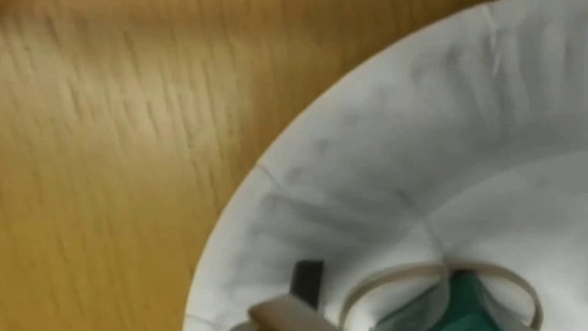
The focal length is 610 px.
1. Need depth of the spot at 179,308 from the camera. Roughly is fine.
about 0.18 m
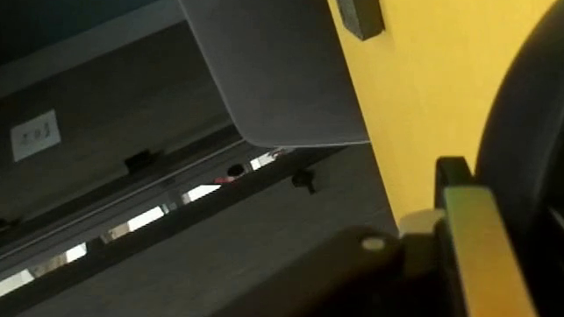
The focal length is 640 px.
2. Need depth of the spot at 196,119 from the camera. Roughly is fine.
about 3.26 m
